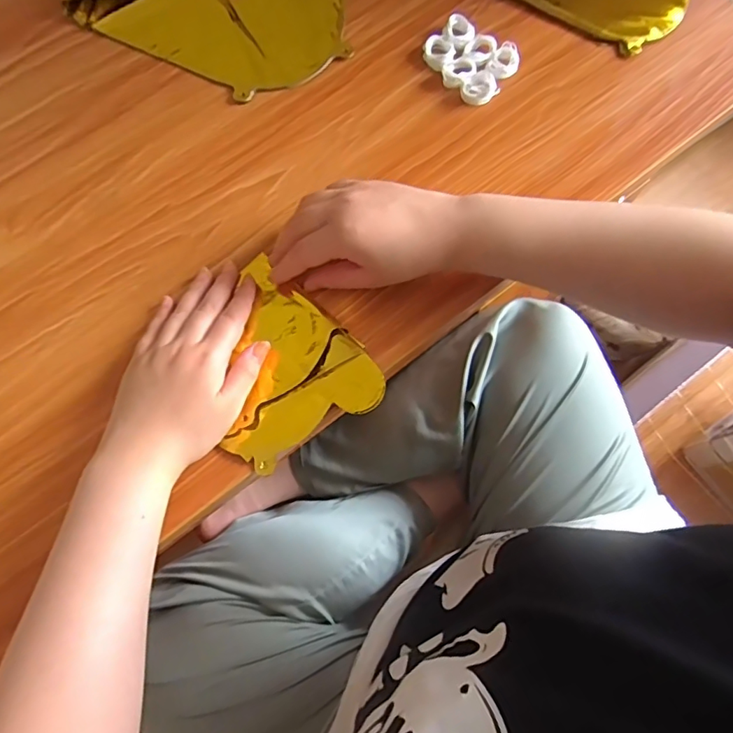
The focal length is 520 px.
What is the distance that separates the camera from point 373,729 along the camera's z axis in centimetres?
30.1

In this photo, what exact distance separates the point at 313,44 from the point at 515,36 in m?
0.191

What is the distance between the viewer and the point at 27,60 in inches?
20.03

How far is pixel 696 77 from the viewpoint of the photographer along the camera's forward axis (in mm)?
486

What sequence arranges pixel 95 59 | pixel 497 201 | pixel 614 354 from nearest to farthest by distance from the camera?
pixel 497 201 → pixel 95 59 → pixel 614 354

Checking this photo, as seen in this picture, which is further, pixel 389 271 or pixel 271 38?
pixel 271 38

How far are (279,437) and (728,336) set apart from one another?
0.326m

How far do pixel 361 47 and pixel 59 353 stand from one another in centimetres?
38.6

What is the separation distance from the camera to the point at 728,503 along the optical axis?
0.696 m

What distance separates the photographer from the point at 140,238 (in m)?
0.445

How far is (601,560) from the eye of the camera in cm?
30.7

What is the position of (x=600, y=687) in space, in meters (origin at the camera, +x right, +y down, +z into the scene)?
(0.102, 0.140, 0.226)

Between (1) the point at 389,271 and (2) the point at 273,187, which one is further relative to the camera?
(2) the point at 273,187

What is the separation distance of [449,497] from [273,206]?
0.377 metres

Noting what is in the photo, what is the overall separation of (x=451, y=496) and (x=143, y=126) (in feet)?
1.635

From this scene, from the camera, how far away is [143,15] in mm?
508

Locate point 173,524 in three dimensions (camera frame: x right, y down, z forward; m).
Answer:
(-0.139, 0.114, 0.373)

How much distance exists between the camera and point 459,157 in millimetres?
468

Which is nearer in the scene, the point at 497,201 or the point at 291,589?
the point at 497,201

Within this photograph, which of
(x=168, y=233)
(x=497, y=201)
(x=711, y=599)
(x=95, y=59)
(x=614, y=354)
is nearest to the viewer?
(x=711, y=599)

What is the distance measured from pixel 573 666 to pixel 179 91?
540 millimetres

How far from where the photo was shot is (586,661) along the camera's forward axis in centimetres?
24.0

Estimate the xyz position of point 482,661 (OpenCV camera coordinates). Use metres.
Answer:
(0.065, 0.164, 0.289)
